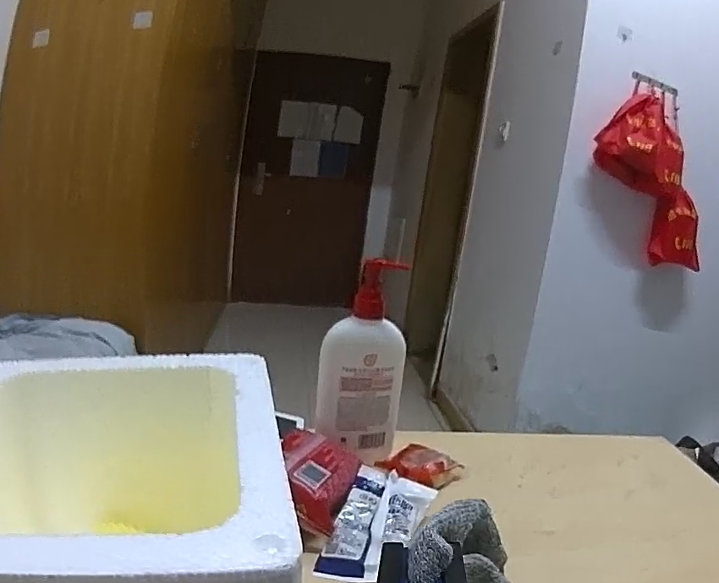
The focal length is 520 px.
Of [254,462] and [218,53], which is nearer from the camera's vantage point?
[254,462]

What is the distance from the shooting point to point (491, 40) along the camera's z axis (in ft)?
7.38

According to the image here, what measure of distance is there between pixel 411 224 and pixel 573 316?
1813mm

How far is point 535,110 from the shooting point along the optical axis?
5.882 ft

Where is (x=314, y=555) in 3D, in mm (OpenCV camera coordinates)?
(-37, 192, 349)

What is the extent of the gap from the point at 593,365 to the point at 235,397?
68.38 inches

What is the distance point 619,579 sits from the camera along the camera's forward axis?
33.4cm

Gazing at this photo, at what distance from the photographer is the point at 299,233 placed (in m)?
4.14

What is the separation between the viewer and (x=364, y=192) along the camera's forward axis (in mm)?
4134

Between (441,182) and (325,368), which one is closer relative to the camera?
(325,368)

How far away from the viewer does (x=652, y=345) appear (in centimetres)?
173.1

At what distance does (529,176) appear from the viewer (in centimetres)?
180.4

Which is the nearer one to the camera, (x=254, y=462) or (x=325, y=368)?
(x=254, y=462)

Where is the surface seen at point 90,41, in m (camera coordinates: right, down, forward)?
(-0.858, -0.857, 1.384)

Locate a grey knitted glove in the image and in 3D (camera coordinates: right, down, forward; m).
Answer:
(468,536), at (0.026, 0.059, 0.114)

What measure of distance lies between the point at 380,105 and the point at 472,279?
7.518ft

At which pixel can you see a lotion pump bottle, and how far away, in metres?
(360,377), 0.462 metres

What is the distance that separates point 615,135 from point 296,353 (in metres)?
2.18

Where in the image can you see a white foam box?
(77, 537)

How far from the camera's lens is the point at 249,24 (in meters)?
3.18
